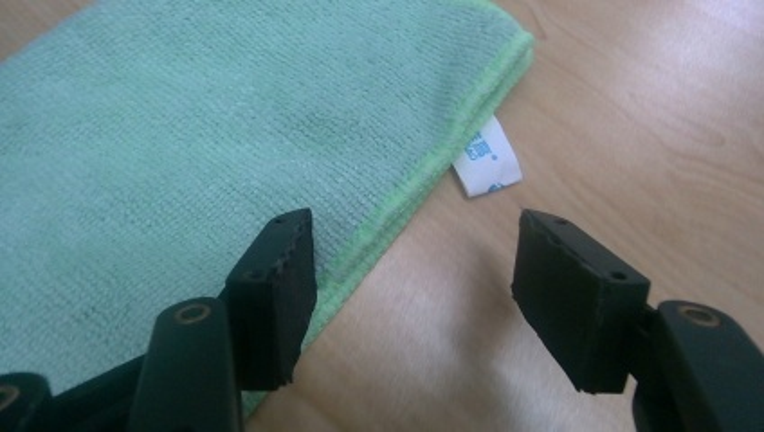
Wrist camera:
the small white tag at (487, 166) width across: 0.8 in
